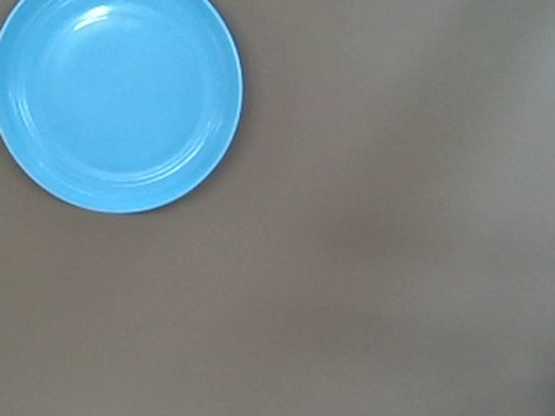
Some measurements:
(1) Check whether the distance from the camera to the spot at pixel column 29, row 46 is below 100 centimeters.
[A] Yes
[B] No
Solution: A
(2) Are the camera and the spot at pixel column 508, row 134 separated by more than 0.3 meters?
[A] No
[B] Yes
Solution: B
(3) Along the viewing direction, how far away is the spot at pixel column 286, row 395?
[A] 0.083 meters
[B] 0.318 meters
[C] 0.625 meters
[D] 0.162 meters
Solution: C
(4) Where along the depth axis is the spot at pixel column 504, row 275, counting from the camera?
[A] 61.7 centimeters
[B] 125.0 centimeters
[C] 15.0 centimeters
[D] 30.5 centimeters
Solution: A
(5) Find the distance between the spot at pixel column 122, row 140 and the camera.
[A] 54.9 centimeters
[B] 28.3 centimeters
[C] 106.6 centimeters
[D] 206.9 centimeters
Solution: A
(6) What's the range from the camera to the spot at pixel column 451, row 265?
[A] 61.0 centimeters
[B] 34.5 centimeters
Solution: A
